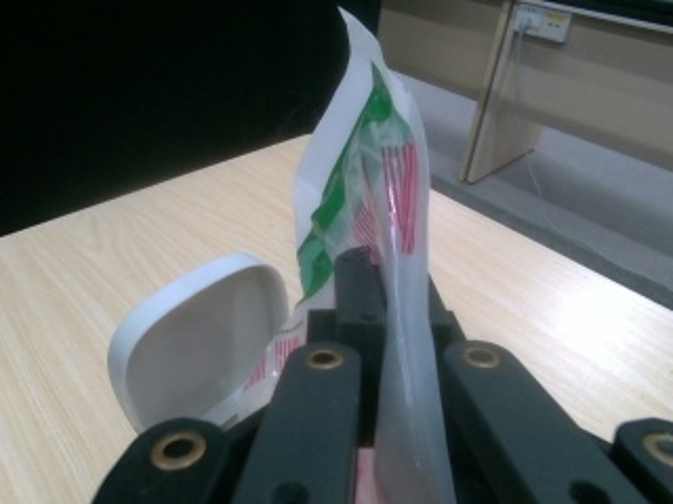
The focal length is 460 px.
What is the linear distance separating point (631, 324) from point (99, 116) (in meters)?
0.82

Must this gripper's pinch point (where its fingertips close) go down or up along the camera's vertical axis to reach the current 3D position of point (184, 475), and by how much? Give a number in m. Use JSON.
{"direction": "down", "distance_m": 0.018}

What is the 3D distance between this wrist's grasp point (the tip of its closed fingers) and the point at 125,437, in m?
0.26

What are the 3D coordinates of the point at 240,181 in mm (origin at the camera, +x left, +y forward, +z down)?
(116, 551, -85)

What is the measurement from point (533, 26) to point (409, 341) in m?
1.72

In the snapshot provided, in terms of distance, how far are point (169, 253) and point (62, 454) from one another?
20.1cm

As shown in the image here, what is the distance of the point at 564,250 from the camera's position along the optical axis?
166.2 centimetres

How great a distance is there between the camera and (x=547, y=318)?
0.41 meters

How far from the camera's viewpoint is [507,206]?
73.38 inches

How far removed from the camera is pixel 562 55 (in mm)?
1491

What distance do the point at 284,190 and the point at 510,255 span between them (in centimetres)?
26.2

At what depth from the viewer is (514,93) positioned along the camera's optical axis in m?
1.66

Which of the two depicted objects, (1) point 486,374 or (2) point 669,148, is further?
(2) point 669,148

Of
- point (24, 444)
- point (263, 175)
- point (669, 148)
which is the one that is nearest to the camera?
point (24, 444)

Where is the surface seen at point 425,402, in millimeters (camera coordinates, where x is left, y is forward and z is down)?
(-14, 71, 24)

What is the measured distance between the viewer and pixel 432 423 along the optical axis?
0.07m

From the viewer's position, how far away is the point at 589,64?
57.09 inches

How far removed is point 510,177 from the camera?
6.696 feet

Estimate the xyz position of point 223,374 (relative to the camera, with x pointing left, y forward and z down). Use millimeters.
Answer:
(48, 193, 52)

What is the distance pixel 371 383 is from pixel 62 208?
872 millimetres

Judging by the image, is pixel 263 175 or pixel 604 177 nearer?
pixel 263 175

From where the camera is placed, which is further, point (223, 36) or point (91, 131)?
point (223, 36)

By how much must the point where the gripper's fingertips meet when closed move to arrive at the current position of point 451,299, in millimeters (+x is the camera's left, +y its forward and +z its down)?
(-98, 307, 35)

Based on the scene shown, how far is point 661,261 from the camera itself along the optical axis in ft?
5.47

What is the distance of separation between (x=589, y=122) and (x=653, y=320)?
135.2 centimetres

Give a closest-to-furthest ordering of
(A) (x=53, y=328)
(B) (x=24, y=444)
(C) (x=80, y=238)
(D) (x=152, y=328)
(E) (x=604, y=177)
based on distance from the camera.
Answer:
(D) (x=152, y=328)
(B) (x=24, y=444)
(A) (x=53, y=328)
(C) (x=80, y=238)
(E) (x=604, y=177)

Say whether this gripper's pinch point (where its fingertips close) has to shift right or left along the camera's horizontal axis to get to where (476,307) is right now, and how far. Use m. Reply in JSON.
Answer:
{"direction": "right", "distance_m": 0.119}
